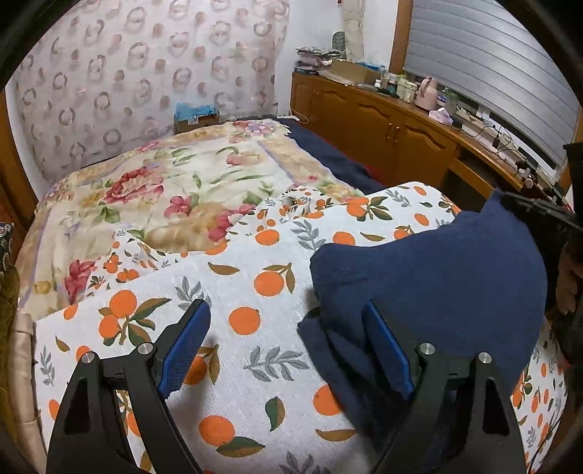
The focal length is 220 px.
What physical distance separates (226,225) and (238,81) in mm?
1515

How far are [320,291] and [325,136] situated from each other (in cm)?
174.7

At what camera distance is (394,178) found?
121.9cm

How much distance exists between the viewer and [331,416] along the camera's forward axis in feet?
0.332

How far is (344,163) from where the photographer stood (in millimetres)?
824

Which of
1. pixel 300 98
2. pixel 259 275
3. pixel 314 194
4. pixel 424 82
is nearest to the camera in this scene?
pixel 259 275

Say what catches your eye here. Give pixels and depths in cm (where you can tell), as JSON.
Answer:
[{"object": "small box", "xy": [196, 120], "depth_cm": 129.2}, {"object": "floral quilt", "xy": [175, 190], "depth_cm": 64.8}, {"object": "orange-print cloth", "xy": [255, 255], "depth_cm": 17.1}, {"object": "navy blue garment", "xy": [437, 270]}]

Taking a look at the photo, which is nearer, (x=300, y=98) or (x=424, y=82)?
(x=424, y=82)

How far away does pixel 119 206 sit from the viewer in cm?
57.9

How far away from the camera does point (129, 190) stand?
25.20 inches

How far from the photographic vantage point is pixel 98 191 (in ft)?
2.100

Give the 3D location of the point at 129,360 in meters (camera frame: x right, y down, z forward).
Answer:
(-0.057, 0.042, 0.059)

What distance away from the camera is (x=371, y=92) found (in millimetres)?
1129

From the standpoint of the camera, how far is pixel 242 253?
0.564ft

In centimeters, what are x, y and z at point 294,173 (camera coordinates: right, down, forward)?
(3.0, -25.2, 76.3)

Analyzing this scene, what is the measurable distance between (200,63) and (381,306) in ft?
6.077

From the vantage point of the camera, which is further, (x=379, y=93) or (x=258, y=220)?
(x=379, y=93)

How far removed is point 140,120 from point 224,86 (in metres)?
0.685
